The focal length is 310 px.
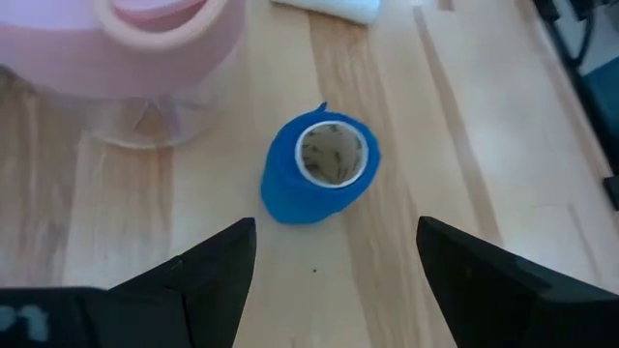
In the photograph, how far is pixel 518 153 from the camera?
232mm

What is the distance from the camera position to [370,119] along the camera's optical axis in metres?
0.207

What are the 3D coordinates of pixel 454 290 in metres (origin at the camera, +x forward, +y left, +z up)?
(0.084, -0.038, -0.031)

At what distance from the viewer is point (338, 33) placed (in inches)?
8.90

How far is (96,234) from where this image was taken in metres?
0.145

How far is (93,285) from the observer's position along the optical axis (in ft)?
0.454

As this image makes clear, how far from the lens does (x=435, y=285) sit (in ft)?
0.307

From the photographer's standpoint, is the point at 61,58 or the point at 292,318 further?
the point at 292,318

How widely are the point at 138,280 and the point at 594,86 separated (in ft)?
1.216

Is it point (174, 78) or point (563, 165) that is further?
point (563, 165)

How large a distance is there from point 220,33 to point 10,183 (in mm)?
130

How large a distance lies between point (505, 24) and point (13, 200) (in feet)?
1.223

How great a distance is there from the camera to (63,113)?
0.524 feet

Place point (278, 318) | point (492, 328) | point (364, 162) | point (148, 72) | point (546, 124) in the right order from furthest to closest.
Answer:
point (546, 124), point (278, 318), point (364, 162), point (148, 72), point (492, 328)

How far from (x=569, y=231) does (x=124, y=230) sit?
0.921 ft

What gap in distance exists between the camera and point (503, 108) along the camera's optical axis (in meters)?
0.244

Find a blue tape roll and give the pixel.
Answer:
(319, 168)

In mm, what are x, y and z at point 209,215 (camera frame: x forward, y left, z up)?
(161, 53, -20)
